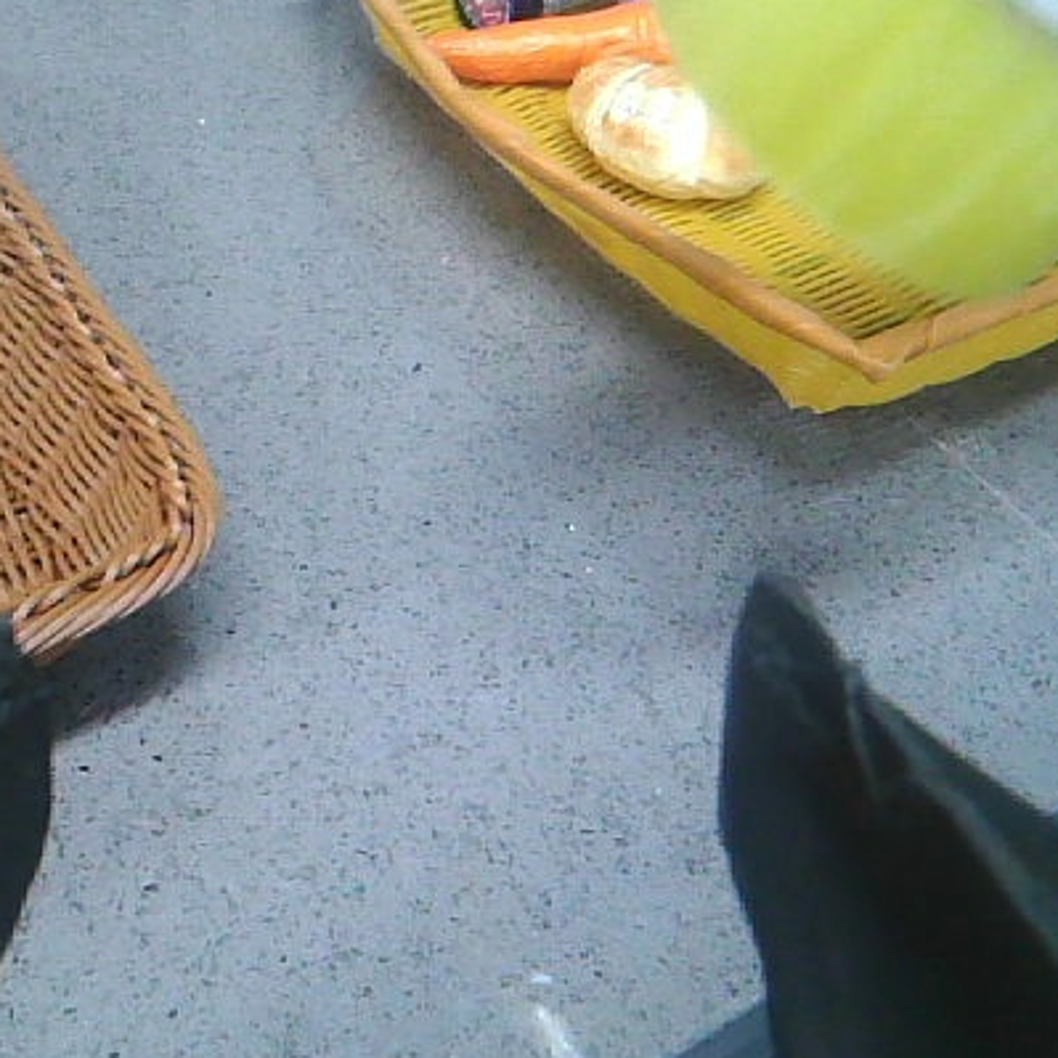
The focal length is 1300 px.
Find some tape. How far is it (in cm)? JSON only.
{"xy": [961, 99], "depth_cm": 22.8}
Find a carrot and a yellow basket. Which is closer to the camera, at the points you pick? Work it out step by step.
Carrot: pixel (536, 51), depth: about 60.8 cm
Yellow basket: pixel (836, 332), depth: about 38.8 cm
Compare the depths: 38.8 < 60.8
Closer to the camera: yellow basket
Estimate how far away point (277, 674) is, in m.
0.386
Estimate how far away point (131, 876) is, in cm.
33.9
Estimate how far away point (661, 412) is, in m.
0.479
